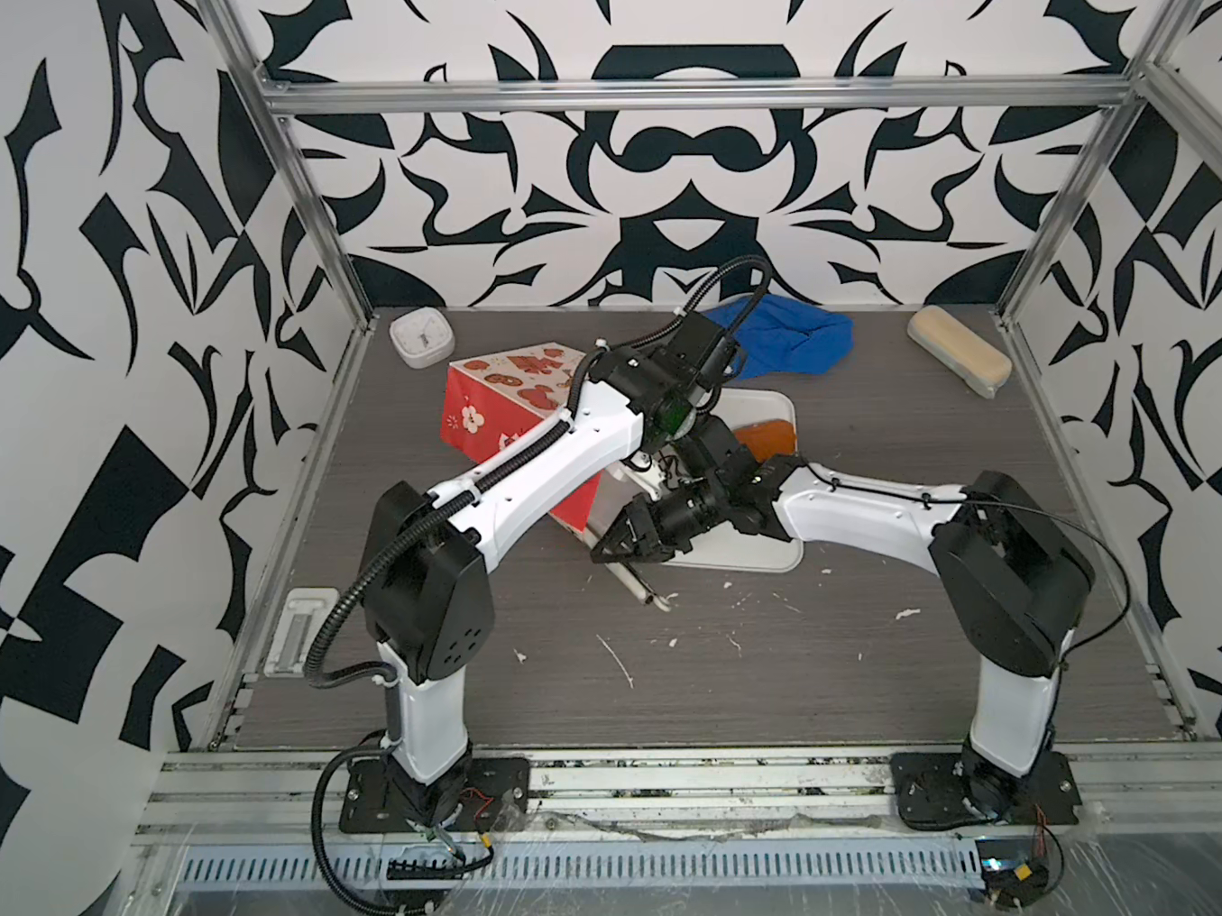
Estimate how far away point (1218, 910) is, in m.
0.684
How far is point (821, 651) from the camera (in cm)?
85.4
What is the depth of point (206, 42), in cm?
87.6
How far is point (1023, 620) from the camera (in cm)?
48.5
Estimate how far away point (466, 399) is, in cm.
88.4
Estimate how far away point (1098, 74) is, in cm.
94.5
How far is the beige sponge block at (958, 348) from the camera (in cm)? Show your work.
Real size ≈ 18.8 cm
Endpoints: (910, 314), (1006, 383)
Size in pixels = √((1006 - 910)² + (383 - 314)²) = 118 px
Focal length ≈ 680 px
Depth = focal length × real size / size in pixels = 680 × 18.8 / 118 = 108.3 cm
